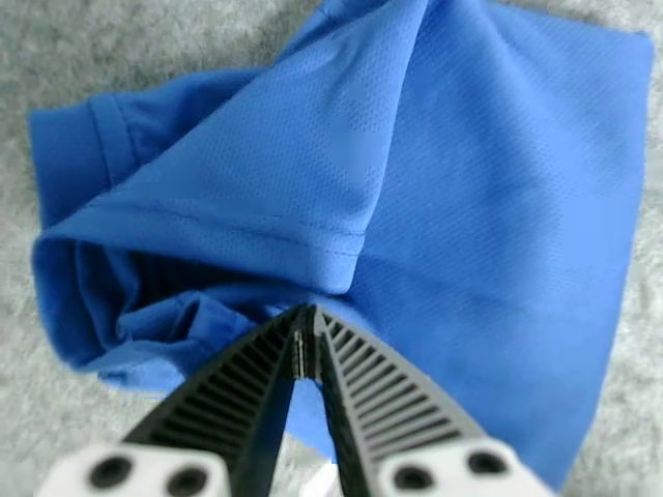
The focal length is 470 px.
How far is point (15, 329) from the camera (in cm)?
16.3
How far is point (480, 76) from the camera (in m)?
0.14
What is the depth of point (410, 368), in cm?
9.8
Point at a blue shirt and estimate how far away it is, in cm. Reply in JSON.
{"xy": [466, 207], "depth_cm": 15.0}
